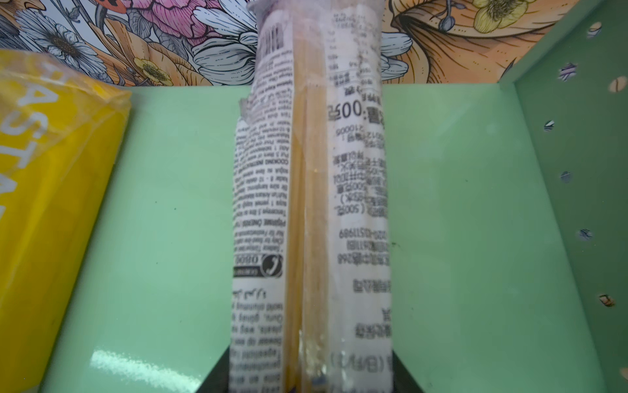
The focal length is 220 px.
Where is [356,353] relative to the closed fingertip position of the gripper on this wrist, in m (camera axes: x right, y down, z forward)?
(0.014, -0.014, -0.036)

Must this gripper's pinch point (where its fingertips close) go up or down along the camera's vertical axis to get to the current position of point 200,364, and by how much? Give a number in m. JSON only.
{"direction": "down", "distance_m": 0.019}

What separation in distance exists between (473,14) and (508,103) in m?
0.16

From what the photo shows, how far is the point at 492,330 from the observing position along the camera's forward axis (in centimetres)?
11.1

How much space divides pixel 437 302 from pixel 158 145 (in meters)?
0.18

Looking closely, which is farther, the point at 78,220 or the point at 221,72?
the point at 221,72

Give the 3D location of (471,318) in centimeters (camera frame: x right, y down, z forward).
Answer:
(8.4, 5.2, 11.2)

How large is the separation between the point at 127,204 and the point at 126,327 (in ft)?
0.20

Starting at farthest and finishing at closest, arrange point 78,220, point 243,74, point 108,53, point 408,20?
point 108,53 > point 243,74 > point 408,20 > point 78,220

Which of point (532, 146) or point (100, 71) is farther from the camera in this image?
point (100, 71)

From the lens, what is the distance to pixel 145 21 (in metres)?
0.33

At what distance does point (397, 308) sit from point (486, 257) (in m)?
0.06

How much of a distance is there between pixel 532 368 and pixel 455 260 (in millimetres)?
56

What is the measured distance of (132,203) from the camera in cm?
12.3

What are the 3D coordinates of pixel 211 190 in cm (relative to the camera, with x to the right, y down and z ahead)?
(-5.5, -0.9, 12.6)

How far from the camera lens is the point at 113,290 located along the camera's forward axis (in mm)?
111

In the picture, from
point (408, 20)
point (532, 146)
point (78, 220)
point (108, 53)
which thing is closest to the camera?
point (78, 220)

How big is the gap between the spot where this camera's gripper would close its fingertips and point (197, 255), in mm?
67

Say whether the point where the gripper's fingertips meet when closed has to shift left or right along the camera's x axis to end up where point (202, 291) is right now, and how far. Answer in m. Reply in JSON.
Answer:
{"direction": "left", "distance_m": 0.052}

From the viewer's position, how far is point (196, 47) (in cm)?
34.9

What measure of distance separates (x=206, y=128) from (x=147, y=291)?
0.09m

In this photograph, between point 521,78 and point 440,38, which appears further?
point 440,38

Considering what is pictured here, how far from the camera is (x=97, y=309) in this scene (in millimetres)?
109

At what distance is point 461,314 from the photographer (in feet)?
0.37

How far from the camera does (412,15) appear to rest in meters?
0.25

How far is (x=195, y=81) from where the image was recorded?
0.42 metres

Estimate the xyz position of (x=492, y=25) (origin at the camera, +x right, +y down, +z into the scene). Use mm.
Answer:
(199, -184, 237)
